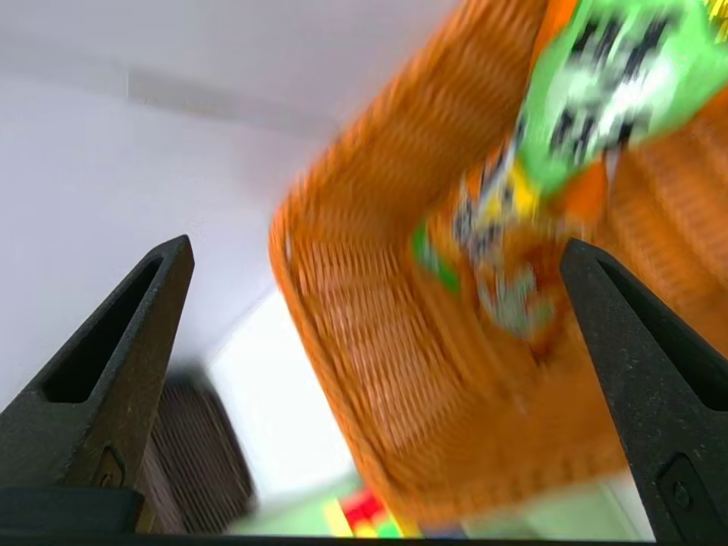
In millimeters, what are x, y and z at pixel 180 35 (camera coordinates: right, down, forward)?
(-75, -97, 195)

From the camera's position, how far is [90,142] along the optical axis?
0.220 m

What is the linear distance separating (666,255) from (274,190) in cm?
21.6

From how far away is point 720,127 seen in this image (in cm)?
23.2

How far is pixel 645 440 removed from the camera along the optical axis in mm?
87

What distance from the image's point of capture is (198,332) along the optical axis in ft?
1.504

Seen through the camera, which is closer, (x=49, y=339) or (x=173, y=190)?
(x=173, y=190)

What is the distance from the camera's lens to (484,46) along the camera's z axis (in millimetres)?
234

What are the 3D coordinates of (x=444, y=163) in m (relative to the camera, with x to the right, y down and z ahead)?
(0.047, -0.065, 0.298)

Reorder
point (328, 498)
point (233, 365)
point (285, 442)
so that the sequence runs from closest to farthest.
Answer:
1. point (328, 498)
2. point (285, 442)
3. point (233, 365)

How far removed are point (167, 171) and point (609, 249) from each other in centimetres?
23.4

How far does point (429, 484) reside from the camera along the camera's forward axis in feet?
0.803

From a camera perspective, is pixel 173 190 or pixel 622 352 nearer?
pixel 622 352

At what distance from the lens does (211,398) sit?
0.486 m

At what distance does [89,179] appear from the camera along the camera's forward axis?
0.782 ft

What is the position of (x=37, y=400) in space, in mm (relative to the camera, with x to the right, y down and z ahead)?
(-48, 19, 68)

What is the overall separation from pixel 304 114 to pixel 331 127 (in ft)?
0.069

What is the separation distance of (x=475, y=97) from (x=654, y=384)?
208mm

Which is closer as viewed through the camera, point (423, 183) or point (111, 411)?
point (111, 411)

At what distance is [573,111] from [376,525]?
249 millimetres

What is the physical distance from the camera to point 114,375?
7.3cm

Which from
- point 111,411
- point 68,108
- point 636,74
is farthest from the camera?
point 68,108

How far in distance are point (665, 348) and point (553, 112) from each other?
0.126m
